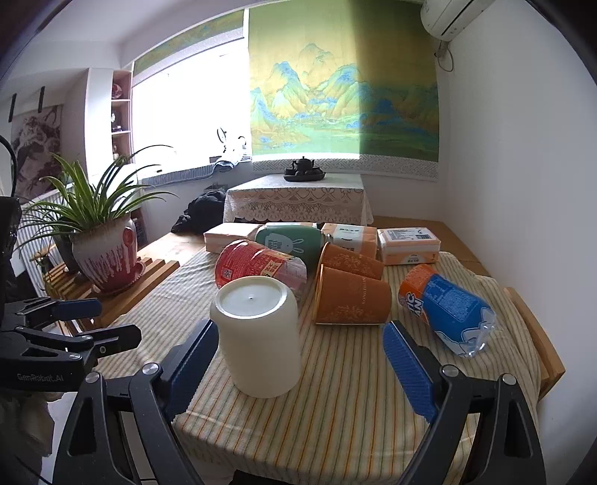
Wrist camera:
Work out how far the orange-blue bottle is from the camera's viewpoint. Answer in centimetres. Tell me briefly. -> Looks like 20.8 centimetres.
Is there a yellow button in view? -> No.
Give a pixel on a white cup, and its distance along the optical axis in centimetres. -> column 258, row 336, 15.3 centimetres
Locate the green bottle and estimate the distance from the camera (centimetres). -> column 289, row 241, 35.5 centimetres
